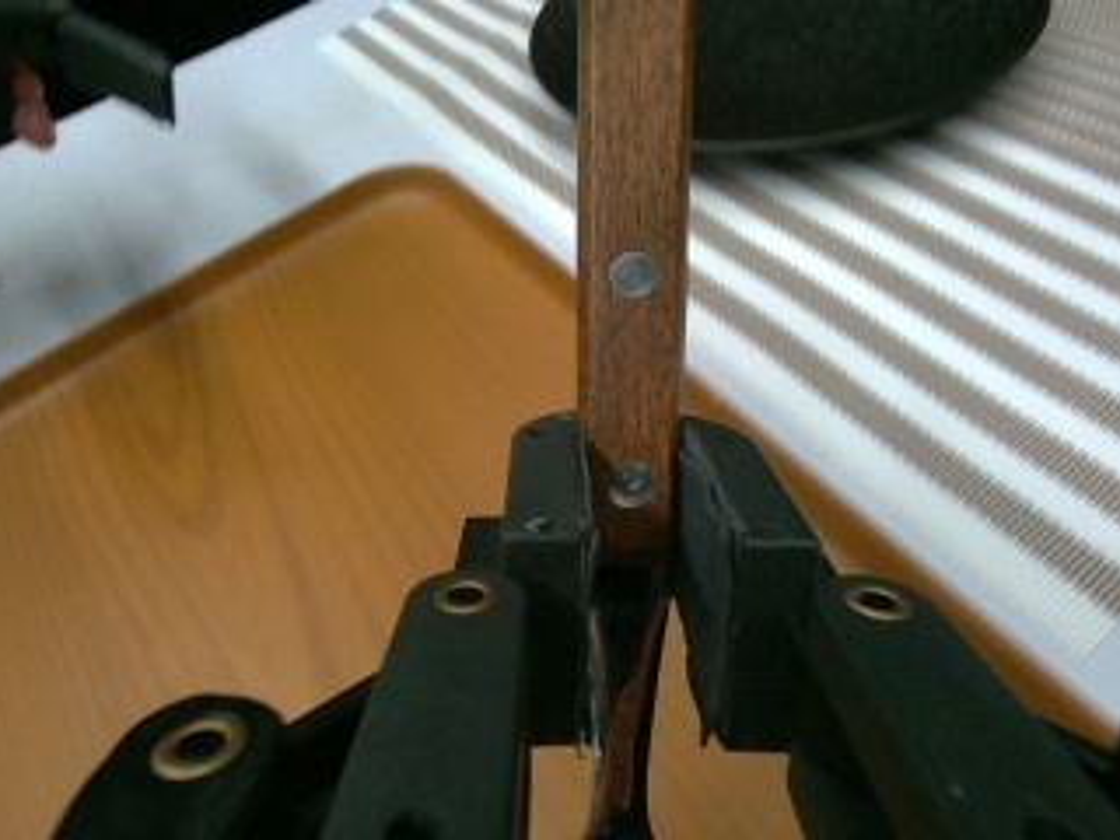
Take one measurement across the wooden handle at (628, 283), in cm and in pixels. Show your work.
Actual size ≈ 1.1 cm
Endpoints: (582, 283), (684, 283)
Size in the image = 684 - 582 = 102 px
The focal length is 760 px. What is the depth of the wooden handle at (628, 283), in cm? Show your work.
Distance = focal length * actual size / size in the image = 760 * 1.1 / 102 = 8.2 cm
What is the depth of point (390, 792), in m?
0.047
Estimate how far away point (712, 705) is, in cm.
7.6
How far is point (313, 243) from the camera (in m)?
0.317
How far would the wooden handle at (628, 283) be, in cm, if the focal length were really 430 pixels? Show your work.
Distance = focal length * actual size / size in the image = 430 * 1.1 / 102 = 4.6 cm
